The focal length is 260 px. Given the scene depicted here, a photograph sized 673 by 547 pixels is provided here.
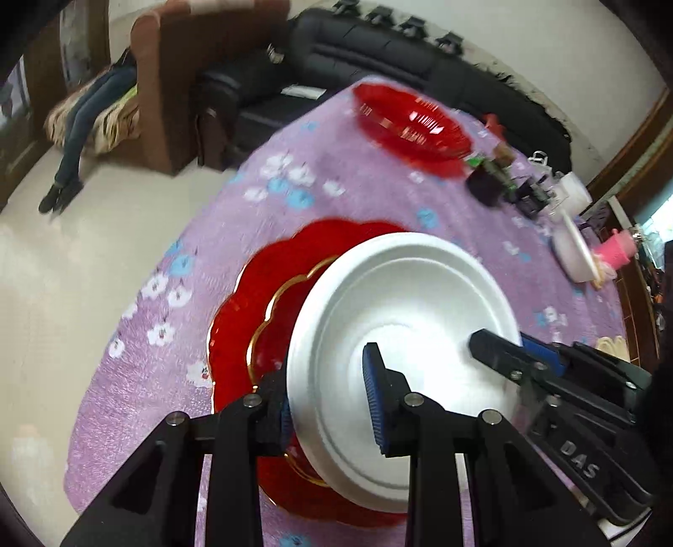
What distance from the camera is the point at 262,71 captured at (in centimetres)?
87.6

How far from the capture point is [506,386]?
0.389ft

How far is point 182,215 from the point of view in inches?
40.90

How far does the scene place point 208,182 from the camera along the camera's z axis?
3.769 feet

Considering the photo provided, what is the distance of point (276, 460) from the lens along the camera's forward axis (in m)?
0.11

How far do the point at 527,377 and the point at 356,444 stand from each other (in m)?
0.09

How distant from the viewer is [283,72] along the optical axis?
97.0 centimetres

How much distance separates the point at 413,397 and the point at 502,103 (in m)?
1.57

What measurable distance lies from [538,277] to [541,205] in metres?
0.14

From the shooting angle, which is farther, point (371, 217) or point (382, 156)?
point (382, 156)

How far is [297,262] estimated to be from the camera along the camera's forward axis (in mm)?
160

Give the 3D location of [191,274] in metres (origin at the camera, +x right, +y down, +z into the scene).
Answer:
(-0.107, -0.006, 0.172)

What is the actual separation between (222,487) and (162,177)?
152.5 cm

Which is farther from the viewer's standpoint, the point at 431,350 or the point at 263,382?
the point at 431,350

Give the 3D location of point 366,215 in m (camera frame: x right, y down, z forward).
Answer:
(0.030, -0.066, 0.244)

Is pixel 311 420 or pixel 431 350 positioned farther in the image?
pixel 431 350

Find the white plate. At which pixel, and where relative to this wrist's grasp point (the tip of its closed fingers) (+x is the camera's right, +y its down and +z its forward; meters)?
(404, 337), offset (0.041, -0.003, 0.018)

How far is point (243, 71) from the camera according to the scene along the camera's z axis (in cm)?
81.0
